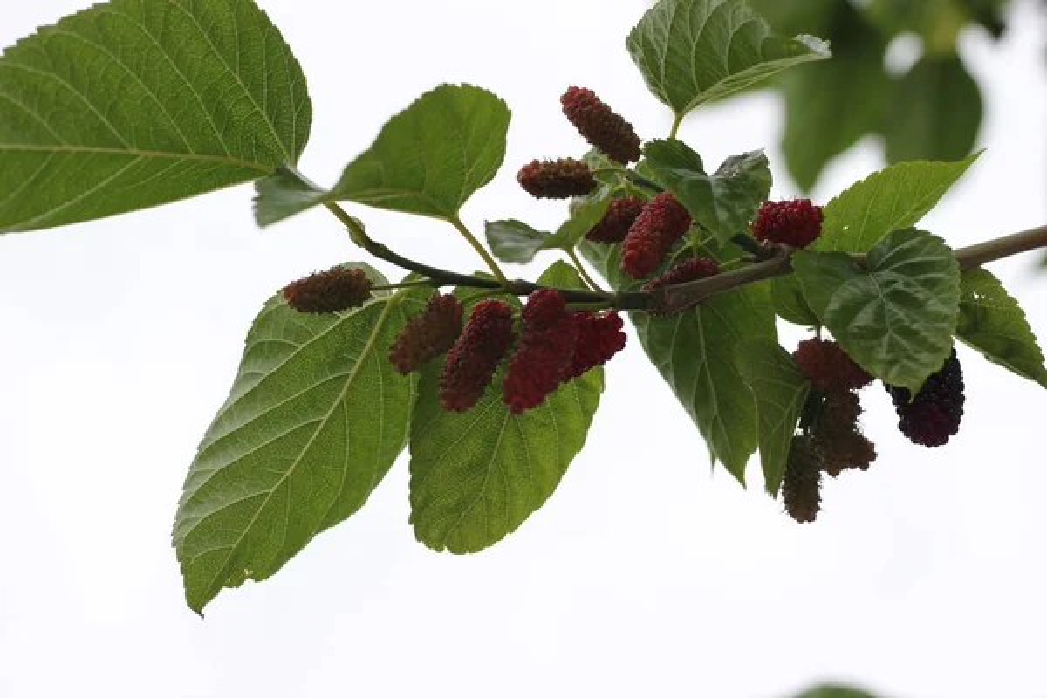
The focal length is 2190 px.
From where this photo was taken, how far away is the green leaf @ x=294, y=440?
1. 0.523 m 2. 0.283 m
1
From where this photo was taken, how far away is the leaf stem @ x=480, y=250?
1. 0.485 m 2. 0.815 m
1
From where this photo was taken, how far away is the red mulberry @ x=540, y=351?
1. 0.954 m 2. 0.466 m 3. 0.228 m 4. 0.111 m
2
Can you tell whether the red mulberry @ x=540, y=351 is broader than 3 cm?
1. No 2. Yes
1
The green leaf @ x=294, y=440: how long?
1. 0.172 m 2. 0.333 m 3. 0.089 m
3
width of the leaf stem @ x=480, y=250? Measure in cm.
0.2 cm.
